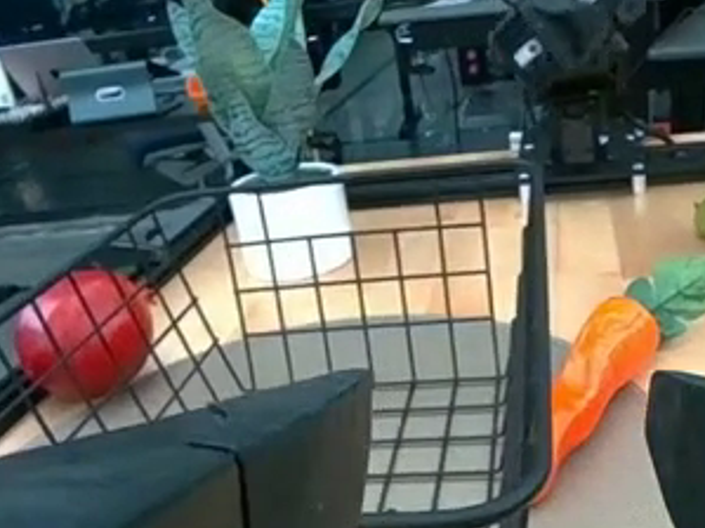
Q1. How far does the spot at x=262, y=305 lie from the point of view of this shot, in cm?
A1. 62.2 cm

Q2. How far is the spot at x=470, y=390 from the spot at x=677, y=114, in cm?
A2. 76.6 cm

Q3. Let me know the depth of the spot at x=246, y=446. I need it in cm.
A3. 6.5 cm

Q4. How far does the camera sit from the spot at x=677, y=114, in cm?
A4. 104.3 cm

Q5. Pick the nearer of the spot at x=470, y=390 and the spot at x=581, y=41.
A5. the spot at x=470, y=390

